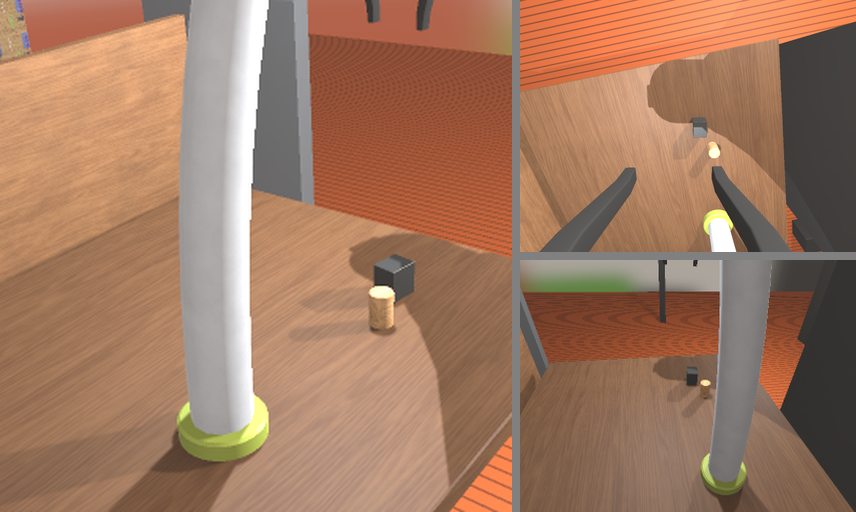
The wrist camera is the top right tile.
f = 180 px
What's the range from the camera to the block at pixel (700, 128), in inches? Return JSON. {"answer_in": 17.1}
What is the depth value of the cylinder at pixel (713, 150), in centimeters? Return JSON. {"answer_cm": 45.1}
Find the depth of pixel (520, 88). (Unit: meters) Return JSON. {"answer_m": 1.305}
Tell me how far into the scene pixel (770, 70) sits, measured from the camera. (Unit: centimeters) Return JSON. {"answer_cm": 44.1}
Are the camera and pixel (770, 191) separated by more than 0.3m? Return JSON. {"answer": true}
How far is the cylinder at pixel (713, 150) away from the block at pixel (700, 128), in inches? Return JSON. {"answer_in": 2.7}
